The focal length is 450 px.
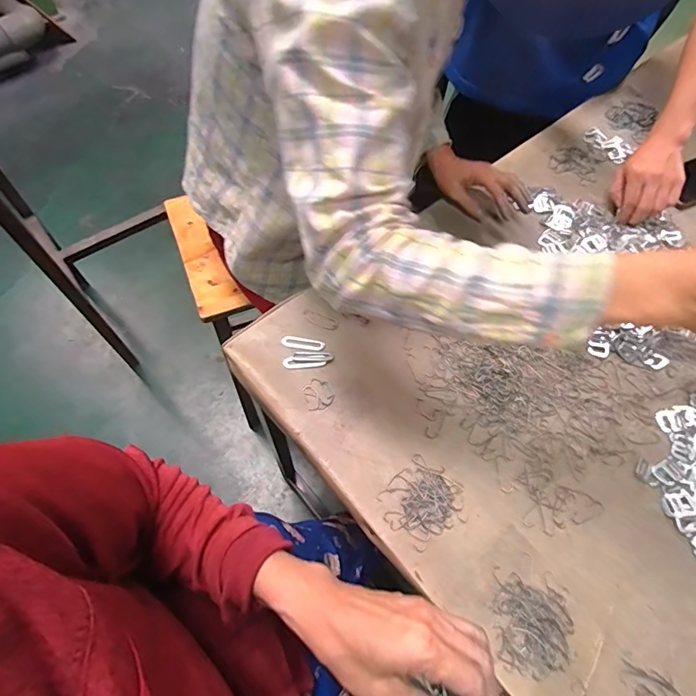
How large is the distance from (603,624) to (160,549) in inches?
17.35

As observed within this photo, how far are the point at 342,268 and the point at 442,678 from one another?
0.924ft

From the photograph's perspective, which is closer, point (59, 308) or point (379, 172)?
point (379, 172)

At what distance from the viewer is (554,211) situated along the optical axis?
28.70 inches

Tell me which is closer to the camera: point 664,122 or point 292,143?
point 292,143

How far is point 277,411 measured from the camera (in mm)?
547

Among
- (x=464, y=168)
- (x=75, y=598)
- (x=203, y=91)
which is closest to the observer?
(x=75, y=598)

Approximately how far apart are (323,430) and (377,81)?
1.201 feet

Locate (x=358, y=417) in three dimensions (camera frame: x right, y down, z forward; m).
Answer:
(0.013, 0.085, 0.550)

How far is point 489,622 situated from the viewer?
0.46 meters

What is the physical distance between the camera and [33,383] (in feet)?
4.91

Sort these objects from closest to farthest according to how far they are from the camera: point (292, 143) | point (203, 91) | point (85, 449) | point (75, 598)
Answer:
point (75, 598) < point (85, 449) < point (292, 143) < point (203, 91)

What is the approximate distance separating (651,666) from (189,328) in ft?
4.50

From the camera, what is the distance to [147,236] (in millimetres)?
1478

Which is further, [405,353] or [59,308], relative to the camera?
[59,308]

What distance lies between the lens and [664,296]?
0.29m

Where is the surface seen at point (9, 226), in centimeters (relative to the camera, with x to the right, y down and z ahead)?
(-68.6, -24.5, 90.9)

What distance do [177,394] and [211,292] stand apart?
69.5cm

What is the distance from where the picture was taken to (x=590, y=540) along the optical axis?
1.635 ft

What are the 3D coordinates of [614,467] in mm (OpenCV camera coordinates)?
(317, 143, 534)

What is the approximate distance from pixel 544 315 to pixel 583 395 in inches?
12.76

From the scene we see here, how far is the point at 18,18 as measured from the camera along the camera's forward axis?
204.5 centimetres

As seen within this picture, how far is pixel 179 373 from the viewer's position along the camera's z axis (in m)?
1.44
